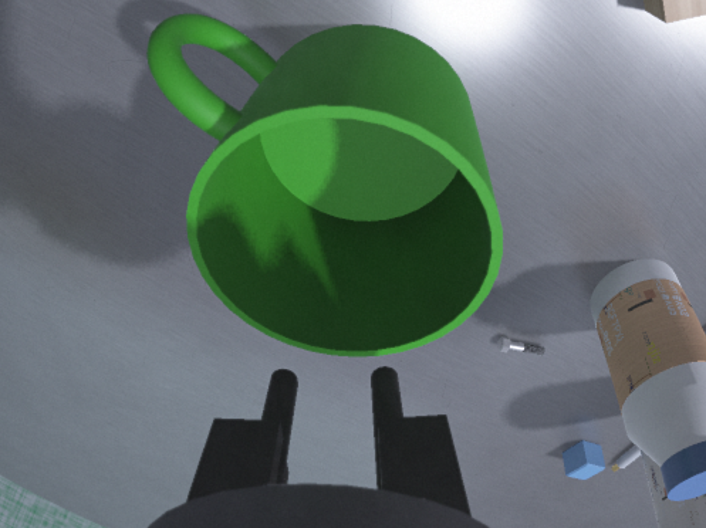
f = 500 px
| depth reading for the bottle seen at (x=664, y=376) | 17.6cm |
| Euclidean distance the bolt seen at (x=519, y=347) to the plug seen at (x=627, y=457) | 19.2cm |
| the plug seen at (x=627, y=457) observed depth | 34.7cm |
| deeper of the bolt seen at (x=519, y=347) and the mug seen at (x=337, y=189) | the bolt |
